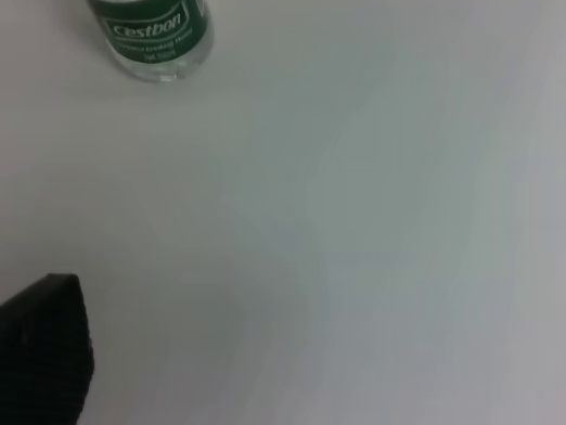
Should the end effector go left or right so it's aligned with the bottle?
Answer:
left
Forward gap along the gripper's axis between gripper tips and the bottle?
Answer:
8.5 inches
Vertical offset of the bottle w.r.t. gripper axis, tool frame.
Answer:
up: 0.9 inches
